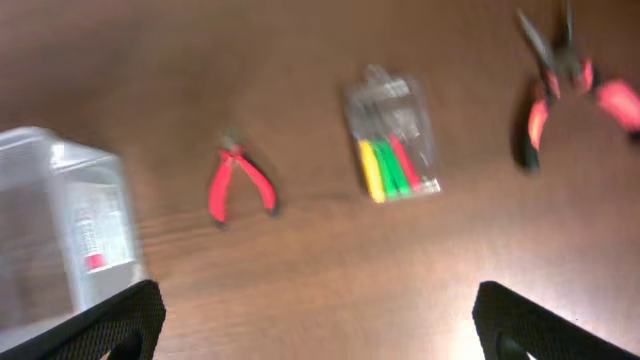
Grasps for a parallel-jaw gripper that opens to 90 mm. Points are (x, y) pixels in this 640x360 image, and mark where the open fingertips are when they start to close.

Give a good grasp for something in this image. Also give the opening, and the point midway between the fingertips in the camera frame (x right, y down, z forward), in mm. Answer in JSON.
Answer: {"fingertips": [[248, 187], [273, 169]], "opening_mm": 33, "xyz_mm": [-58, 0, 336]}

